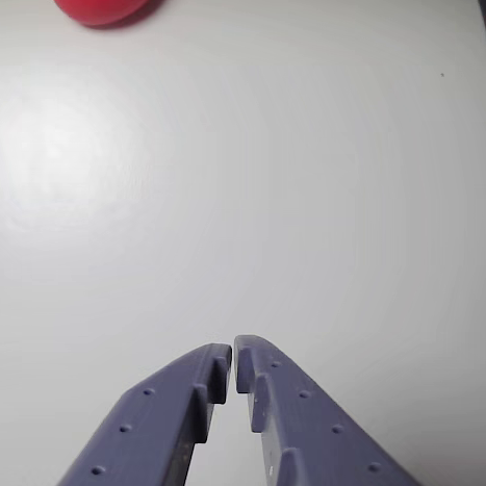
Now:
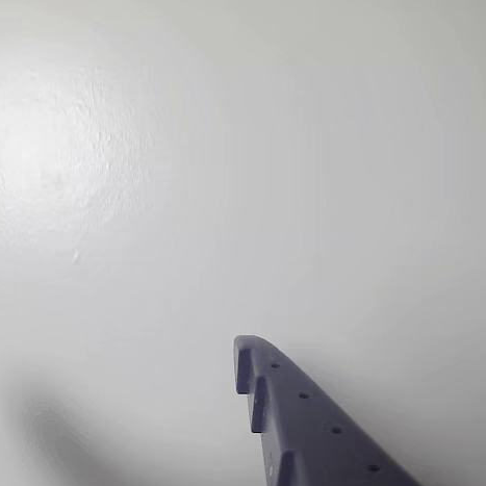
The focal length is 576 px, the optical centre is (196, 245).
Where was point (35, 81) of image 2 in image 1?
[92, 156]
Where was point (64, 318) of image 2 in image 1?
[116, 308]
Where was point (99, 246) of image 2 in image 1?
[137, 263]
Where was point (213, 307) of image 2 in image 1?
[207, 300]
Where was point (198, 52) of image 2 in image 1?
[198, 138]
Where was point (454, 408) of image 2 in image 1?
[364, 368]
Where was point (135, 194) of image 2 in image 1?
[159, 231]
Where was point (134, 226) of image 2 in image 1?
[159, 251]
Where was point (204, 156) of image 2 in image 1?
[202, 208]
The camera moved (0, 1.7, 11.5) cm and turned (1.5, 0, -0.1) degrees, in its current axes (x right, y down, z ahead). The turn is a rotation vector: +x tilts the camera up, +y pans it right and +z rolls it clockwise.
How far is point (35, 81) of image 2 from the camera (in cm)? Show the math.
Same point in image 1: (92, 156)
Lens distortion: too large to triangulate
Estimated depth ≈ 18.2 cm
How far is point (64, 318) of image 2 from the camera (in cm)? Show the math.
Same point in image 1: (116, 308)
Lens distortion: too large to triangulate
Estimated depth ≈ 17.5 cm
